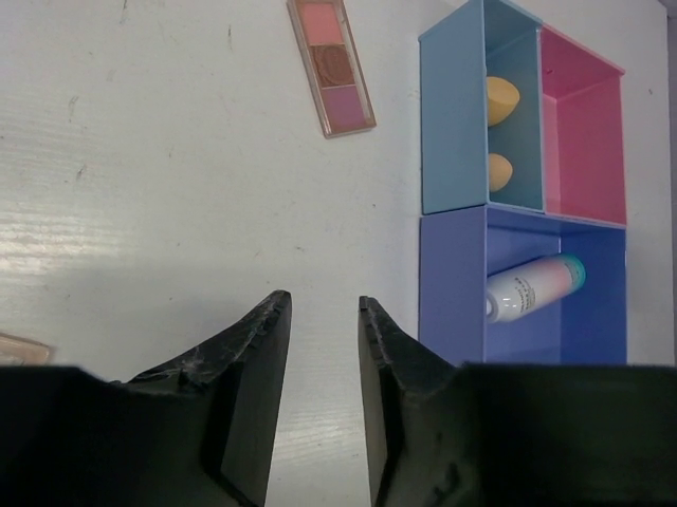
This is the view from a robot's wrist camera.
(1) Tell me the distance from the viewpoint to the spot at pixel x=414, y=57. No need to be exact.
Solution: It's roughly 15 in from the lens.
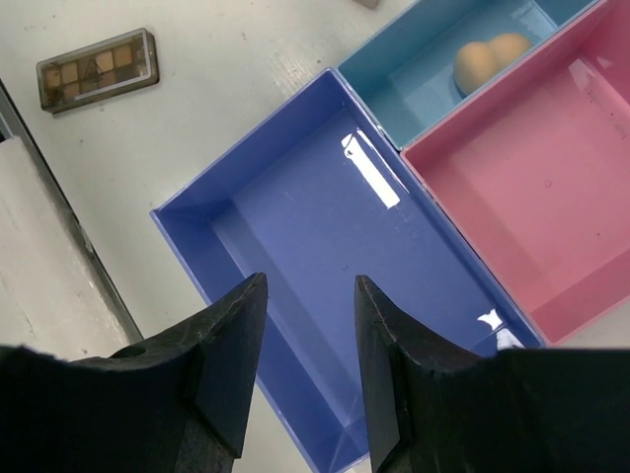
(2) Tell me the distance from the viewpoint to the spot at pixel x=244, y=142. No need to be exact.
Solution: It's roughly 11 in from the lens.
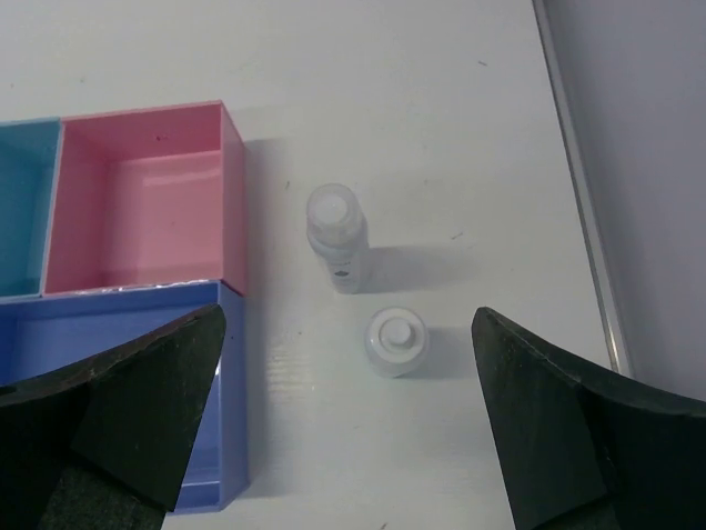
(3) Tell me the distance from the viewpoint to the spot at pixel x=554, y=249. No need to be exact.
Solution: It's roughly 16 in from the lens.
